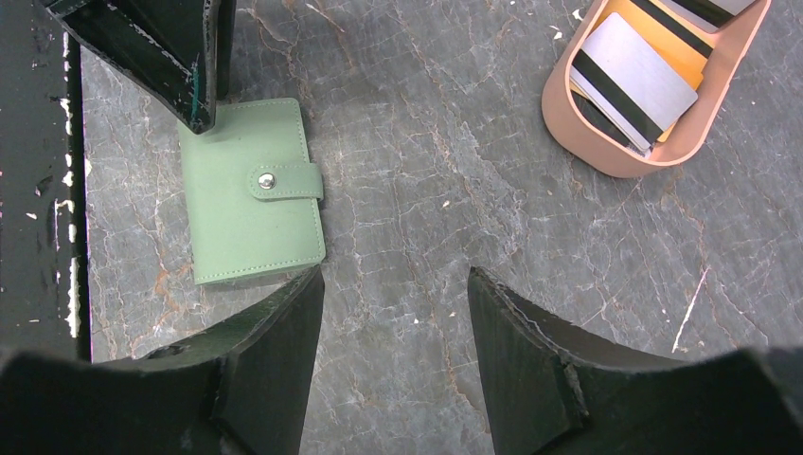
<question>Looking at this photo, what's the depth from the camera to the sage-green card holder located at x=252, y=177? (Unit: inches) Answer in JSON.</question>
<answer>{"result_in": 9.5}</answer>
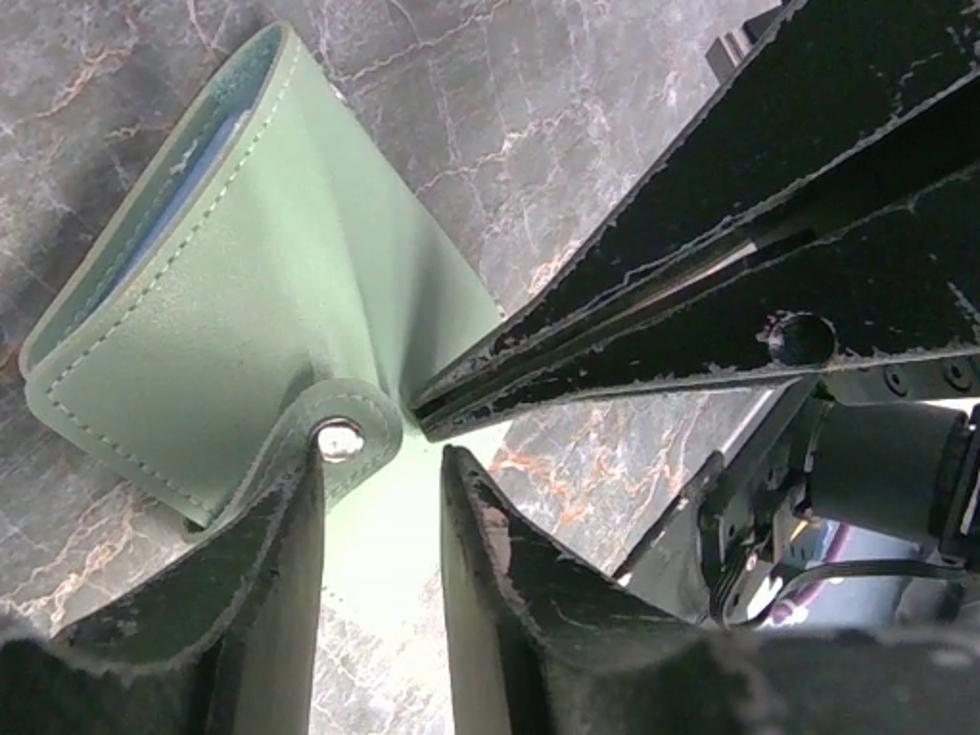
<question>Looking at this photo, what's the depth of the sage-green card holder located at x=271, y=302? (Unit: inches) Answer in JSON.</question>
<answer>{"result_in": 5.4}</answer>
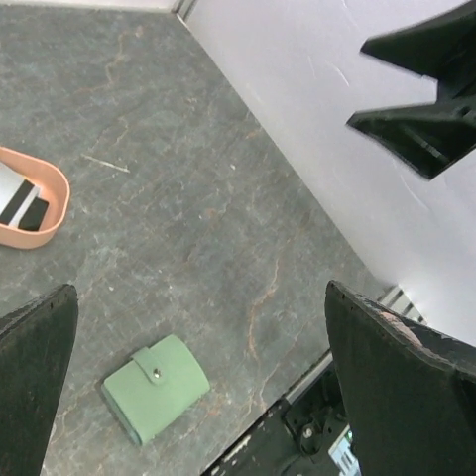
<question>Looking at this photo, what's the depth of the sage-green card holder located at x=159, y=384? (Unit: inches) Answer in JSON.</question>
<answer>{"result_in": 18.0}</answer>
